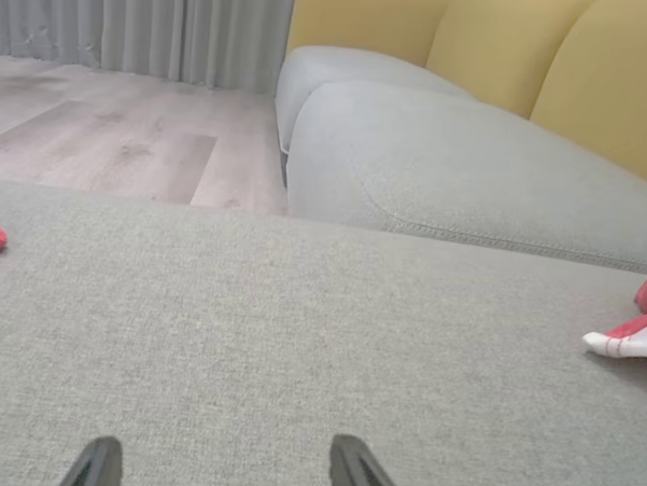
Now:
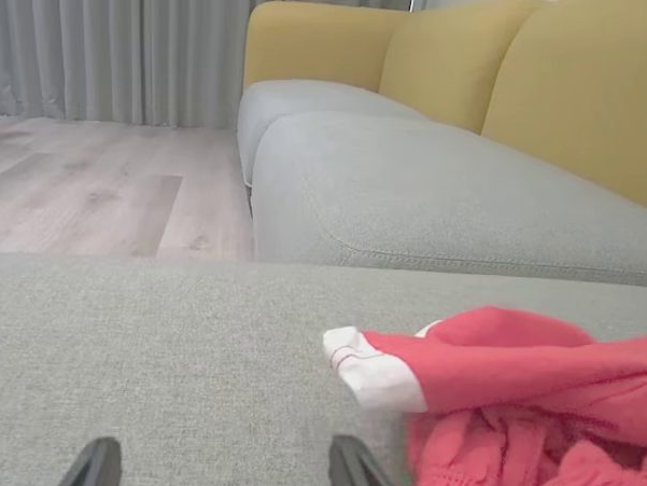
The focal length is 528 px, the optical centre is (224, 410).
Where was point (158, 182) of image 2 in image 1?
[192, 141]
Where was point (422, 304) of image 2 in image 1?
[478, 274]
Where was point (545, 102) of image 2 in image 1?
[600, 93]
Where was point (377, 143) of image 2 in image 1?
[426, 117]
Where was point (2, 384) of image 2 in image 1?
[64, 306]
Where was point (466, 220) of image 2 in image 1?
[515, 201]
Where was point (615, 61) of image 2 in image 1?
out of view
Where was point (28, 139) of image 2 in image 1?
[62, 86]
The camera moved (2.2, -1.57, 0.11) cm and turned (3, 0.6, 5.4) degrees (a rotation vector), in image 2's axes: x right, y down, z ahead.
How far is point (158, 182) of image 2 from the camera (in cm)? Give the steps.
Match in image 1: (192, 141)
Lens distortion: small
Without the rotation = (192, 141) rotated by (-3, -0.6, -5.4) degrees = (164, 179)
Parallax in x = 164 - 158 = 6 px, too small to triangulate
Depth: about 211.5 cm
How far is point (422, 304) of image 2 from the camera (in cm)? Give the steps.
Match in image 1: (478, 274)
Lens distortion: small
Without the rotation = (478, 274) rotated by (-3, -0.6, -5.4) degrees = (456, 281)
Parallax in x = 456 - 422 = 34 px
Pixels from centre = 456 - 224 = 232 px
Depth = (focal length * move right - pixels from centre * move ahead) / parallax = (528 * 2.2 - 232 * 0.11) / 34 = (1161.6 - 25.52) / 34 = 1136.08 / 34 = 33.4 cm
